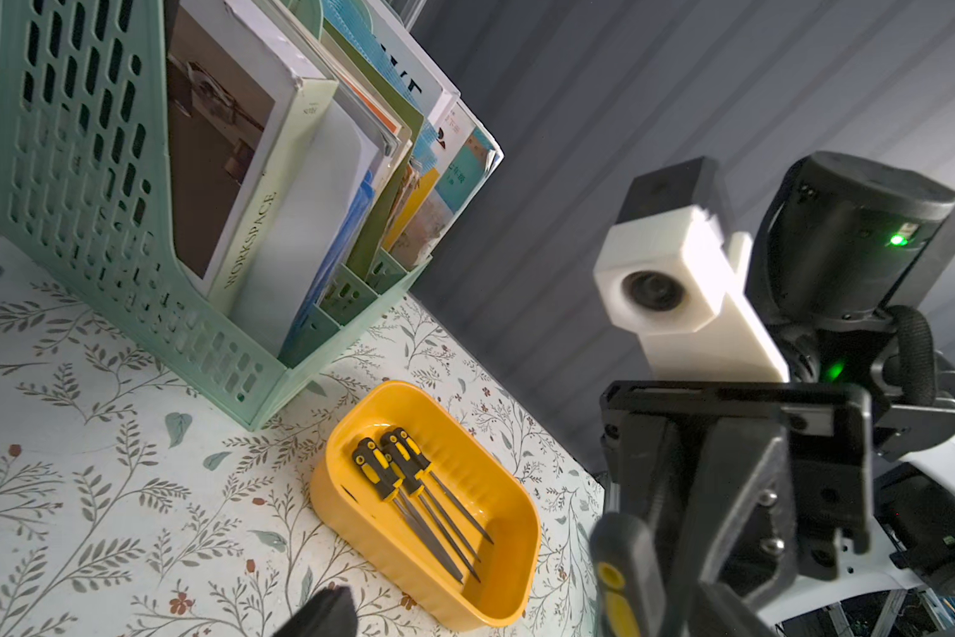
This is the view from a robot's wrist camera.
Where does the mint-green book organiser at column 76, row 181 sit laterally compared with the fingertips? In metres, please. Answer in a sentence. -> The arm's lateral step to align the jaws with the mint-green book organiser is 0.313 meters to the left.
Along the tool's pointing axis, how far past the tip is the mint-green book organiser? In metres, please. Answer in a sentence. -> The approach-axis offset between the TCP and the mint-green book organiser is 0.263 meters.
Along the gripper frame's vertical axis, how far is the mint-green book organiser from where the gripper points? In metres, please. Answer in a sentence. -> In gripper coordinates, the vertical delta from the gripper's pointing axis to the mint-green book organiser is 0.062 meters up.
